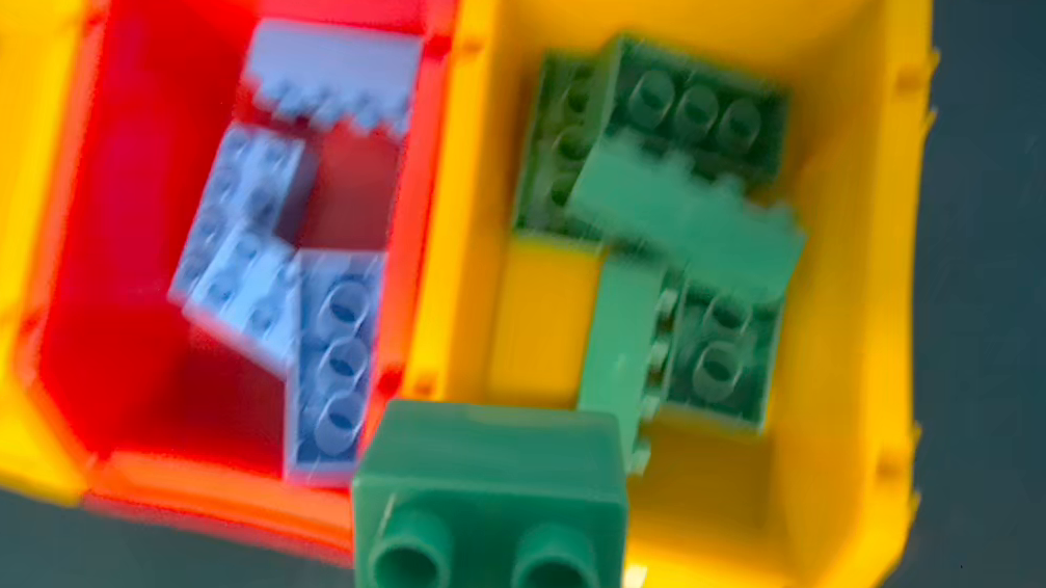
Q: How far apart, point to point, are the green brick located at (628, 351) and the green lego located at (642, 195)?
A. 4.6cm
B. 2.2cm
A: A. 4.6cm
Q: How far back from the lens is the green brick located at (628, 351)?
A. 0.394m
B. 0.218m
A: B. 0.218m
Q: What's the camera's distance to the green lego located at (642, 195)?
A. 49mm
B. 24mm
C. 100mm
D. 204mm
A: D. 204mm
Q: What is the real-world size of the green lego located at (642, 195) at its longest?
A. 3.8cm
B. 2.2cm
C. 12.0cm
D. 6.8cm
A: D. 6.8cm
